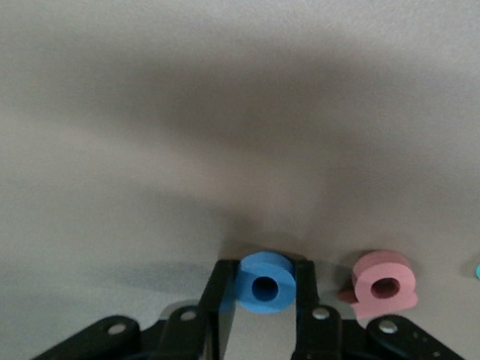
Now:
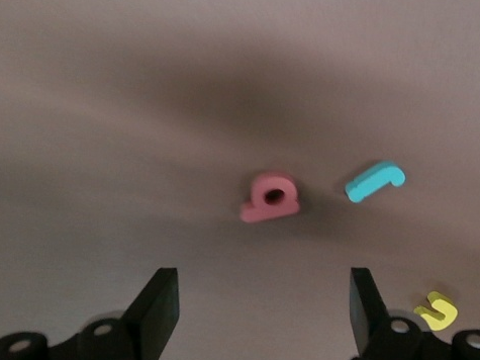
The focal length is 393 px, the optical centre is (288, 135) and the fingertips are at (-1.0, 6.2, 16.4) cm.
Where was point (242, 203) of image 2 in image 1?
[338, 295]
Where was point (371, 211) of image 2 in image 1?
out of view
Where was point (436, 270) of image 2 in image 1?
out of view
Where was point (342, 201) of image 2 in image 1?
[476, 291]
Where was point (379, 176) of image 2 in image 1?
out of view
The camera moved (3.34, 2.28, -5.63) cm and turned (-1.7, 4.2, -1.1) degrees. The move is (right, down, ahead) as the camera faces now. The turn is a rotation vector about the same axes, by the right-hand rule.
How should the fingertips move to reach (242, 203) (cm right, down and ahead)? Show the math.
Same point in image 1: (338, 295)
Lens distortion: small
Without the rotation = (338, 295) rotated by (1.7, -4.2, 1.1) degrees = (306, 281)
Shift in y = 281 - 203 = 78 px
Pixels from centre = 281 - 135 = 146 px
Depth = (focal length * move down - pixels from centre * move ahead) / shift = (393 * 2.28 - 146 * (-5.63)) / 78 = (896.04 - (-821.98)) / 78 = 1718.02 / 78 = 22.0 cm
Right of the camera = (x - centre x) * depth / focal length = (242 - 288) * 22.0 / 393 = -2.6 cm
Down from the camera = (y - centre y) * depth / focal length = (203 - 135) * 22.0 / 393 = 3.8 cm
From the fingertips = (right, down, depth) - fingertips = (-2.6, 3.8, 22.0) - (-1.0, 6.2, 16.4) = (-1.6, -2.4, 5.6) cm
Between the fingers? no
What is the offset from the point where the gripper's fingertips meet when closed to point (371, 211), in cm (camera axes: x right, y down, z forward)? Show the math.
Same point in image 1: out of view, so can't triangulate
Depth ~ 23.3 cm
Right of the camera = (x - centre x) * depth / focal length = (371 - 288) * 23.3 / 393 = 4.9 cm
Down from the camera = (y - centre y) * depth / focal length = (211 - 135) * 23.3 / 393 = 4.5 cm
From the fingertips = (right, down, depth) - fingertips = (4.9, 4.5, 23.3) - (-1.0, 6.2, 16.4) = (5.9, -1.7, 6.9) cm
Between the fingers? no
